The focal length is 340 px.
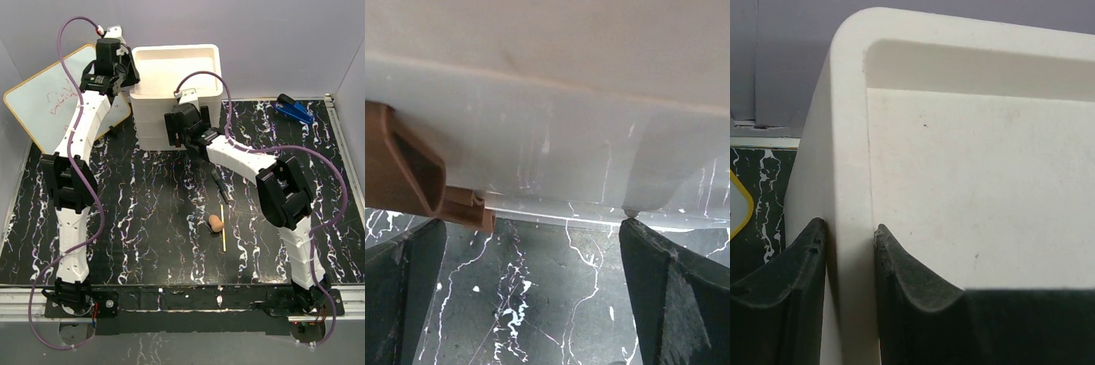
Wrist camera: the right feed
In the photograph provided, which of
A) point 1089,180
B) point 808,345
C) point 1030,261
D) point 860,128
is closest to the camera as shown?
point 808,345

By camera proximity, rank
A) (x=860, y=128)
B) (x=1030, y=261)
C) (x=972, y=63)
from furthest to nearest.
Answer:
(x=1030, y=261) > (x=972, y=63) > (x=860, y=128)

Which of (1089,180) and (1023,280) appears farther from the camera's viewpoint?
(1089,180)

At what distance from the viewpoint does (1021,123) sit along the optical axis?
201mm

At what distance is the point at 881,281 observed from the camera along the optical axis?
0.341 ft

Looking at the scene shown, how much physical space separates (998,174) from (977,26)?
2.92 inches

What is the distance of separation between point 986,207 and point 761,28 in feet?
0.692

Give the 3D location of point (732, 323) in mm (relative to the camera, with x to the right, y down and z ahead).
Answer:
(-23, 18, 40)

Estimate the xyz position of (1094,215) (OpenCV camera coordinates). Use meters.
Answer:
(0.101, 0.019, 0.207)

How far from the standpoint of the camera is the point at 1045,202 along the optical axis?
0.196 metres

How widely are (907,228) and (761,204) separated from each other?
254mm

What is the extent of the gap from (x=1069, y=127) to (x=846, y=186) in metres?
0.151

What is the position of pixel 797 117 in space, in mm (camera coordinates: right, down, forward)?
(-129, -73, 367)

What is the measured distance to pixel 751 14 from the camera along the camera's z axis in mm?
231

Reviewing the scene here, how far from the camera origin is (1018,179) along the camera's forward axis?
0.193 m

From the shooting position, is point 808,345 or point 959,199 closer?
point 808,345

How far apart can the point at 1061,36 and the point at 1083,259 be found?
116 mm

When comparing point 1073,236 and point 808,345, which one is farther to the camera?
point 1073,236

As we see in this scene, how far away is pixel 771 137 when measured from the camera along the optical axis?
1.268ft

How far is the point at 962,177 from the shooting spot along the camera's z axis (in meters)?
0.180

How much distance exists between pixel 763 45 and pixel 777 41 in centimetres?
1.3

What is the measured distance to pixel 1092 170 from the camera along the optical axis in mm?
214

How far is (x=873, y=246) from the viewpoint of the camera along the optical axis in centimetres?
12.0
